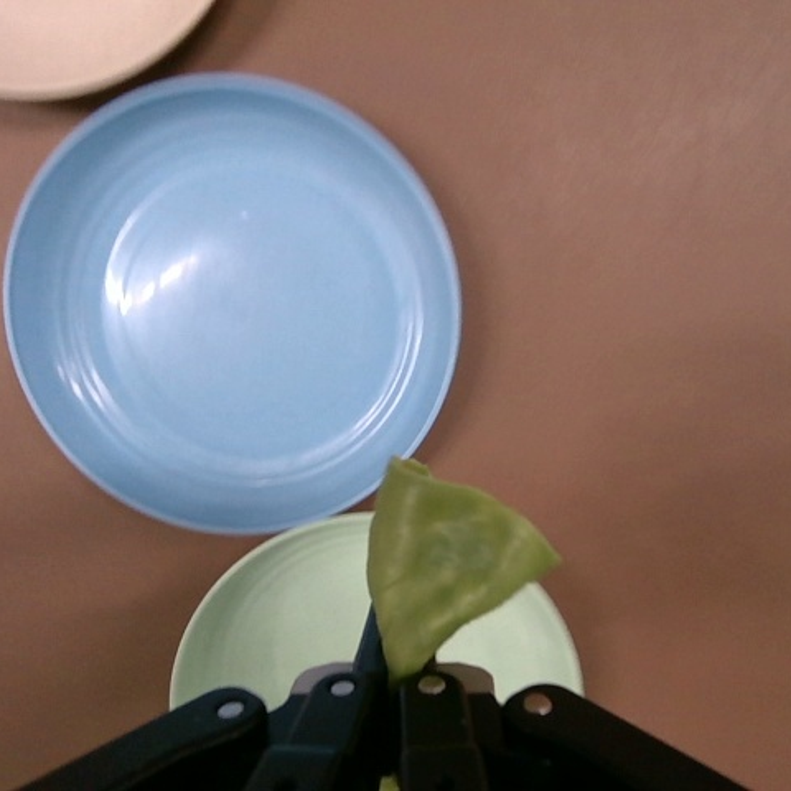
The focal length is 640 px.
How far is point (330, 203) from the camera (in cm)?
28.6
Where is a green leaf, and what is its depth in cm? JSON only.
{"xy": [450, 552], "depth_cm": 13.0}
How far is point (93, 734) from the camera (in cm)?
33.0
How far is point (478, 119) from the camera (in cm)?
28.8
